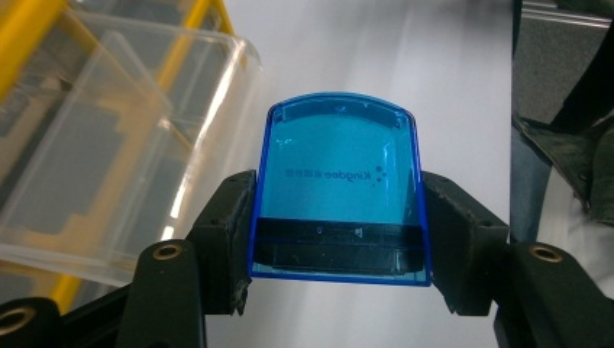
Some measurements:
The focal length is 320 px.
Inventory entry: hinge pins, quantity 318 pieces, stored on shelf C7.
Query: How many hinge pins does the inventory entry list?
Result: The entry lists 318 pieces.
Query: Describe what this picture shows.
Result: A black two-fingered gripper holds a see-through blue plastic item above a pale surface, with a clear container and yellow frame on the left and part of a person on the right.
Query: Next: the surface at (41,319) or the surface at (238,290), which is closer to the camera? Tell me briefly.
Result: Looks like the surface at (41,319).
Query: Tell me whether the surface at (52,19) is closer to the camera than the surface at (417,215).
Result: No
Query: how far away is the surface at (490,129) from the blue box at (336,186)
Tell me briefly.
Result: Just about 12.7 inches.
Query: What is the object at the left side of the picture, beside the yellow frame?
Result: A clear plastic bin
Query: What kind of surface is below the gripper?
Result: A plain, pale grey-white surface
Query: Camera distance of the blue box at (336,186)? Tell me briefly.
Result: That's 3.4 inches.
